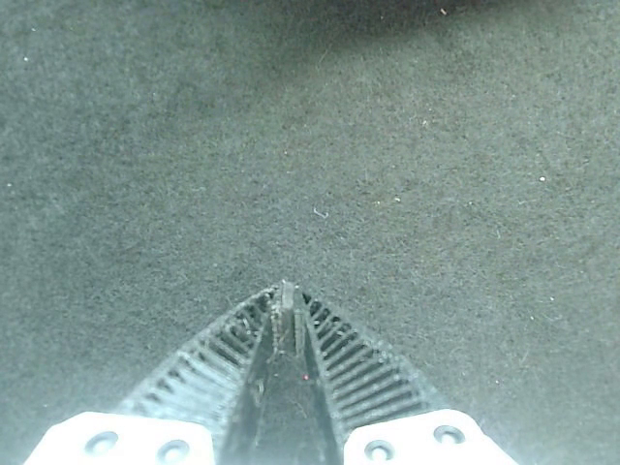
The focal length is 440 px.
<question>how far away is the spot at (616, 43) from the camera in this shot</question>
<answer>Depth: 147 mm.</answer>
<question>What's the spatial distance between the spot at (436, 15) and the spot at (616, 43)?</question>
<answer>Estimated: 61 mm.</answer>
<question>the spot at (436, 15) further than 100 mm from cam</question>
<answer>yes</answer>
